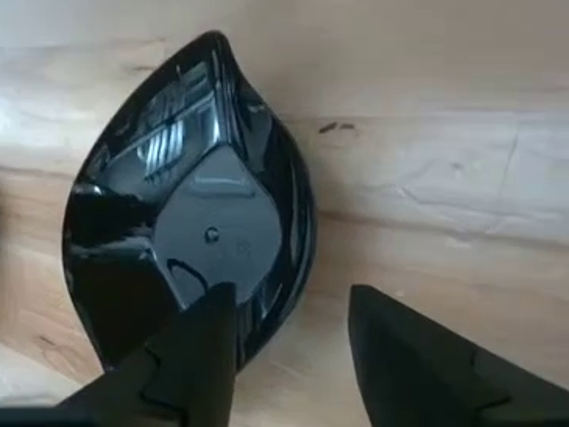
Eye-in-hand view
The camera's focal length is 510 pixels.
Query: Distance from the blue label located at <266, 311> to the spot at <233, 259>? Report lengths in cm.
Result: not in frame
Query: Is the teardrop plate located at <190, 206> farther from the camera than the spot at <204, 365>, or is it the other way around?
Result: the teardrop plate located at <190, 206>
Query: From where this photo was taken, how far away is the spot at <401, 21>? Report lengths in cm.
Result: 13.8 cm
